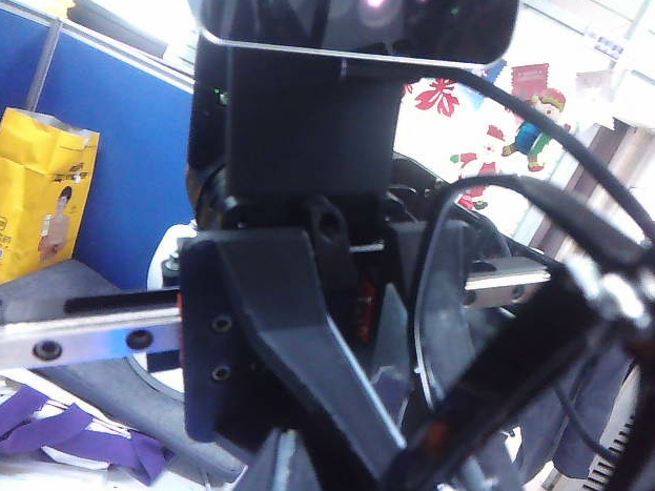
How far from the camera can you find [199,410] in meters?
0.120

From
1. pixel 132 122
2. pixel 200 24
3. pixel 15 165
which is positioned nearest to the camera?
pixel 200 24

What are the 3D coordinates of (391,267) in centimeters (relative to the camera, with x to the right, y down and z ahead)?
(1.7, 0.6, 12.6)

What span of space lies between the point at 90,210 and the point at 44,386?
0.362 meters

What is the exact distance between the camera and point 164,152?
795 mm

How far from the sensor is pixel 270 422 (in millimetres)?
119

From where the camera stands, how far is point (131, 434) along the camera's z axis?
59.5 cm

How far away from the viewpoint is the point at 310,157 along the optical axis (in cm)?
13.2

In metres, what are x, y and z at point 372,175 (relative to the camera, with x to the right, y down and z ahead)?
(0.013, -0.021, 0.140)

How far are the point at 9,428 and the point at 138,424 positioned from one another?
0.142 metres

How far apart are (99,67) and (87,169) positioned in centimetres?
17.0

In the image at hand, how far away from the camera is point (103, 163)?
827 mm

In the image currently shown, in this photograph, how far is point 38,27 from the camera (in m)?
0.800

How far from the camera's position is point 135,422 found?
60.7 cm

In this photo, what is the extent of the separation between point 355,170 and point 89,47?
2.710ft

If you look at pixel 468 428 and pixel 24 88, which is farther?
pixel 24 88

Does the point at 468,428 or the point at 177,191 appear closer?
the point at 468,428

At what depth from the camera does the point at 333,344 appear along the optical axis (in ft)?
0.339

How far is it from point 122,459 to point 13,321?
1.793 ft

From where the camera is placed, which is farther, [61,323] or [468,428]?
[61,323]

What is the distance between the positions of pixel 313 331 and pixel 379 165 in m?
0.058

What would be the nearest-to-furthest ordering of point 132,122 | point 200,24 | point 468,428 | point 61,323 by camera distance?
point 468,428 < point 200,24 < point 61,323 < point 132,122

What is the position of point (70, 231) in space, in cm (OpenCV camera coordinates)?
(-44.6, -2.4, 84.0)
